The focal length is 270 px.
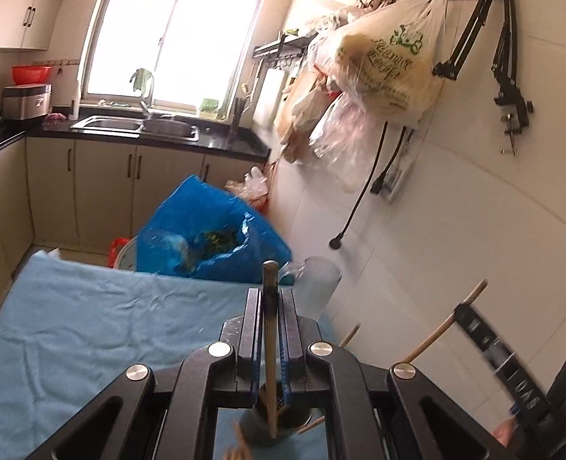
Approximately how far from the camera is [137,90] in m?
1.310

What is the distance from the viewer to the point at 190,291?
1.778ft

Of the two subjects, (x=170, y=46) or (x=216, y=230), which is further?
(x=170, y=46)

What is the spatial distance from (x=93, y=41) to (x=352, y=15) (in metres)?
1.834

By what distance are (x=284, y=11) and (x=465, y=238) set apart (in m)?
1.909

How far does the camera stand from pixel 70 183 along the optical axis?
44.63 inches

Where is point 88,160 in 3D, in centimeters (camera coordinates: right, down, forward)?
(-103.0, -36.8, 111.4)

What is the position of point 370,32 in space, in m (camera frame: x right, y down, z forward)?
(0.174, -0.378, 0.394)

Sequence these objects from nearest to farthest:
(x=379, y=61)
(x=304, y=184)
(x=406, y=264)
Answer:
(x=379, y=61) < (x=406, y=264) < (x=304, y=184)

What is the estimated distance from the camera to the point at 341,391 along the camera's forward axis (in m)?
0.062

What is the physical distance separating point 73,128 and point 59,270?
1.107 m

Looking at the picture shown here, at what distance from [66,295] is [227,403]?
0.523 m

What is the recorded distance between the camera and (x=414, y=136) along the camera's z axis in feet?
1.773

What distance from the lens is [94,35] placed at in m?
1.162

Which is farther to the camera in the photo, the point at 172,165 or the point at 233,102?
the point at 233,102

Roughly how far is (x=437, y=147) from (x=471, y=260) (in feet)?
0.797

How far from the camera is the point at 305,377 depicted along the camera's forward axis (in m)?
0.072

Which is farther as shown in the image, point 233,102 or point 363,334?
point 233,102

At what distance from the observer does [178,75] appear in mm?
1577

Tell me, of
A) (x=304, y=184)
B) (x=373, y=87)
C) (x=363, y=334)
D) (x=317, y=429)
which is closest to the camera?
(x=317, y=429)

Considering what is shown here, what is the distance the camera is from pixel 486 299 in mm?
355

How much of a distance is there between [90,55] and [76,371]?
2044 millimetres

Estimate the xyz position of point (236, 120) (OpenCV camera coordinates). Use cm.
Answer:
(-31.6, -75.2, 172.4)
